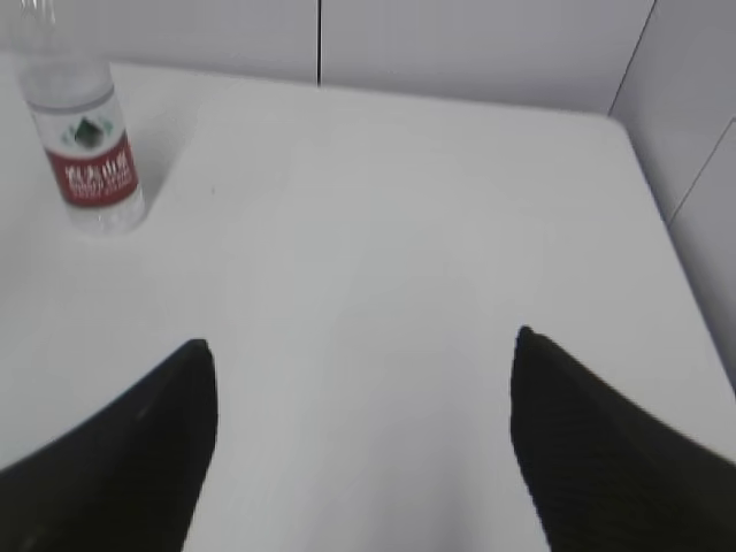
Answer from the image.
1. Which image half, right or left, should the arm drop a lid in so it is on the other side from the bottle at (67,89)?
right
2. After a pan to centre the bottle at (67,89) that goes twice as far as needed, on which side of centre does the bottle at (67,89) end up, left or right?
right
